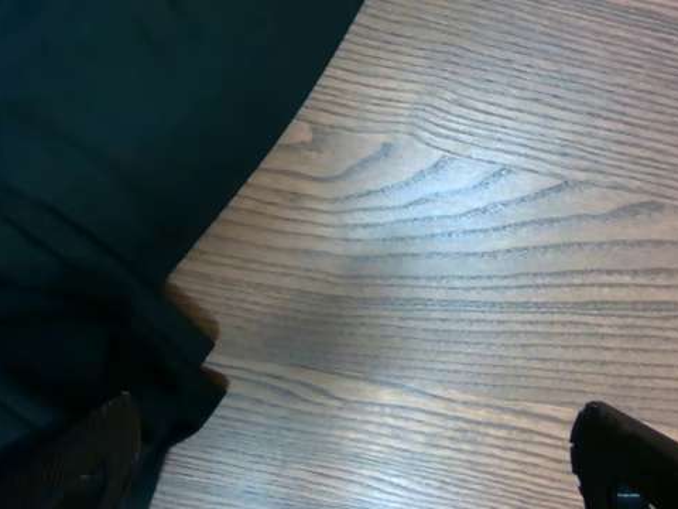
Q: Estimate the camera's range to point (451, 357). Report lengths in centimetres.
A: Seen from the camera, point (451, 357) lies at a depth of 23.9 centimetres.
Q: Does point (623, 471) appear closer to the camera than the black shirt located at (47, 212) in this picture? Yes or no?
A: Yes
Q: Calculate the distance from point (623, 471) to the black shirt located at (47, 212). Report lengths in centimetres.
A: From point (623, 471) to the black shirt located at (47, 212) it is 23.2 centimetres.
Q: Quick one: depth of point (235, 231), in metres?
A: The distance from the camera to point (235, 231) is 0.231 metres.
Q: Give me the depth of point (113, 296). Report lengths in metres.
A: Point (113, 296) sits 0.221 metres from the camera.
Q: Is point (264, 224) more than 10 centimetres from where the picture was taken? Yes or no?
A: Yes
